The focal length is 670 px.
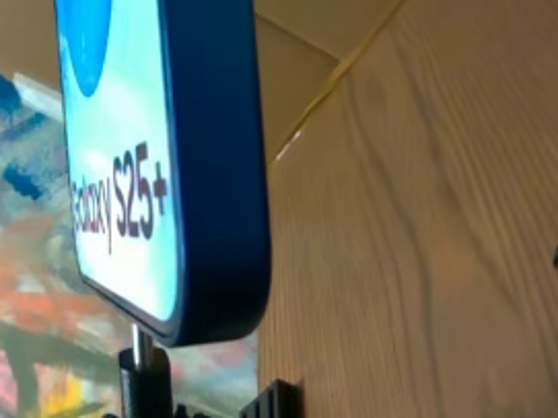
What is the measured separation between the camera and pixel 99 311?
104.7 centimetres

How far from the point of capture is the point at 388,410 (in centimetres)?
46.7

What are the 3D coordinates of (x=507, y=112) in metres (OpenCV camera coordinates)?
(0.154, -0.066, 0.509)

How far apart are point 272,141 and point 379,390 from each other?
0.431 m

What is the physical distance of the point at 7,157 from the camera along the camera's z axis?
0.868 meters

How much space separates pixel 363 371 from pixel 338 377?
0.031 metres

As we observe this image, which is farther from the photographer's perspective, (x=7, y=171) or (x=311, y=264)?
(x=7, y=171)

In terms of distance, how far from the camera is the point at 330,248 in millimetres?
637

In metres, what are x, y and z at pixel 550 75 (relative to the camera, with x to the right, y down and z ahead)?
(0.174, -0.088, 0.490)

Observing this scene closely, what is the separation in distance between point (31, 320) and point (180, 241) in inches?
42.75

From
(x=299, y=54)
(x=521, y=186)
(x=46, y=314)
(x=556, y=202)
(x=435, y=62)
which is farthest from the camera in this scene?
(x=46, y=314)

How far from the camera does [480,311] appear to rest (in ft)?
1.441

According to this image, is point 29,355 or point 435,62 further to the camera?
point 29,355

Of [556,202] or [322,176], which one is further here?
[322,176]

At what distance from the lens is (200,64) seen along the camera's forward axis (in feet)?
0.207

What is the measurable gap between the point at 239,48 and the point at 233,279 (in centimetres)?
2.2

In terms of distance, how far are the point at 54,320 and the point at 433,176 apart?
73.1cm

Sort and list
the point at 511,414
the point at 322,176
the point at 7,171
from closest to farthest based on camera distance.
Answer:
the point at 511,414 → the point at 322,176 → the point at 7,171

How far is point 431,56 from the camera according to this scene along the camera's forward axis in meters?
0.646

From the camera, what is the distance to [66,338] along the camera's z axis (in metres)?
1.085

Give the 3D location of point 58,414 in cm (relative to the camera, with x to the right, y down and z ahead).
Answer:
(-41.5, 39.3, 120.6)

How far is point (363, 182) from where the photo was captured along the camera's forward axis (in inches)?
25.28

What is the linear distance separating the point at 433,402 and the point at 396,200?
0.193 metres
